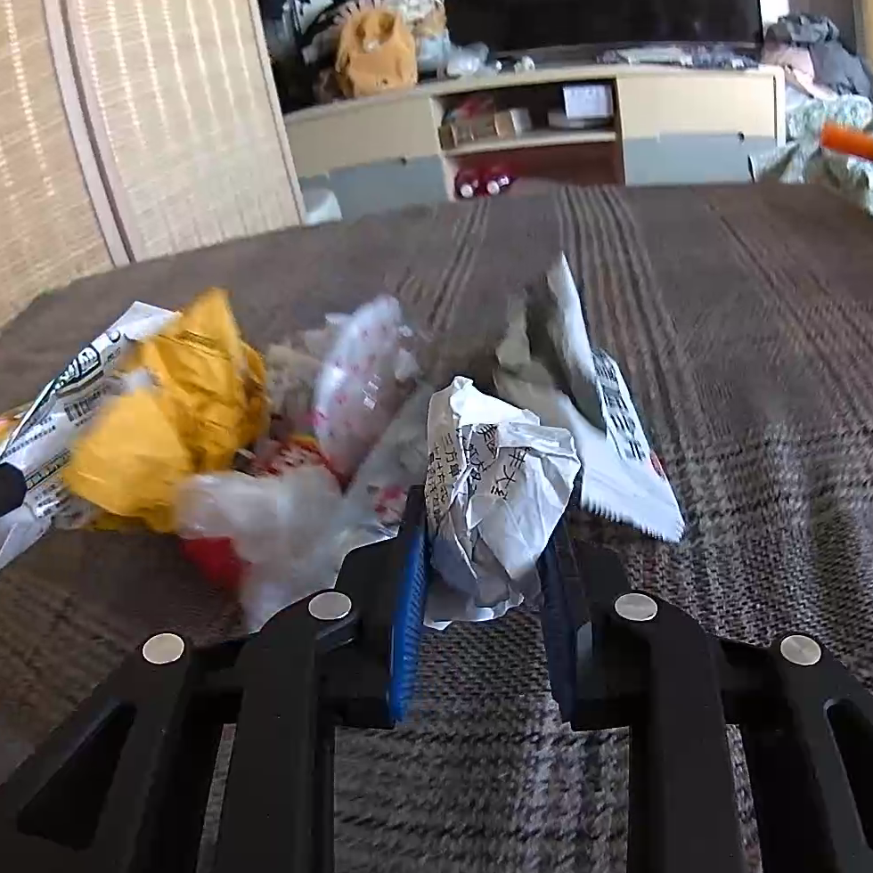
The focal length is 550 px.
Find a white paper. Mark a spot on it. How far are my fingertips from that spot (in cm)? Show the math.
Where the fingertips would meet: at (481, 522), depth ≈ 12.9 cm
White paper: at (499, 474), depth ≈ 10.1 cm
Forward = object depth − fingertip depth = 10.1 − 12.9 = -2.8 cm
Right of the fingertips ≈ 0.3 cm
Down from the fingertips ≈ -1.7 cm
Straight-line distance = √(forward² + right² + down²) = √((-2.8)² + 0.3² + (-1.7)²) = 3.3 cm
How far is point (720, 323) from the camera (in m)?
0.275
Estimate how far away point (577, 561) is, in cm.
9.2
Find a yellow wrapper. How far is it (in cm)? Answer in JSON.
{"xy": [201, 409], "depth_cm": 19.2}
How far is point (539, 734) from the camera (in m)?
0.120
